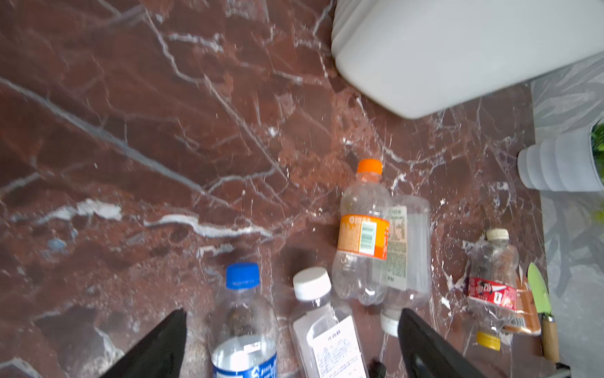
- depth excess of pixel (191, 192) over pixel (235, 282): 3.1 centimetres
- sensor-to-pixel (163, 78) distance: 23.0 centimetres
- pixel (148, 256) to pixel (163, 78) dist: 16.4 centimetres
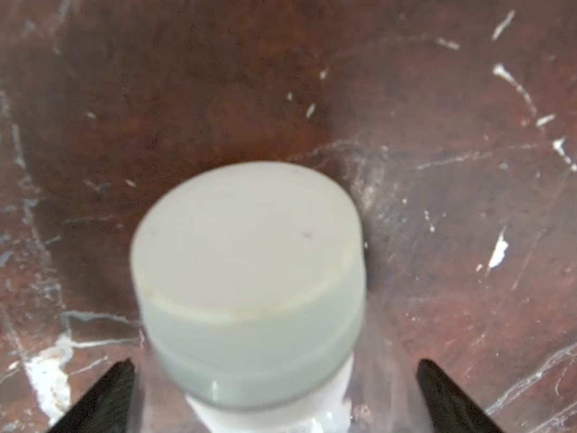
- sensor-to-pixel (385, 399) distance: 8.5 centimetres
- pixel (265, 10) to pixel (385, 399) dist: 8.1 centimetres
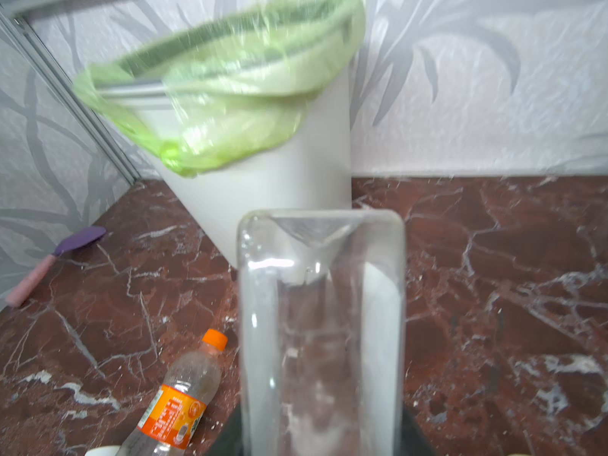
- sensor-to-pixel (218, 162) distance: 23.2 centimetres
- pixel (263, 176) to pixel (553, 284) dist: 40.1 centimetres
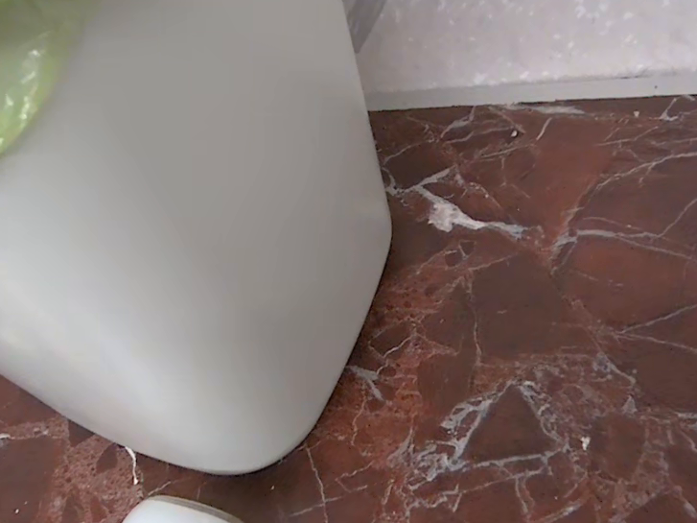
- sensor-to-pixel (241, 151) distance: 24.4 centimetres
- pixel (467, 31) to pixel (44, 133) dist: 39.0 centimetres
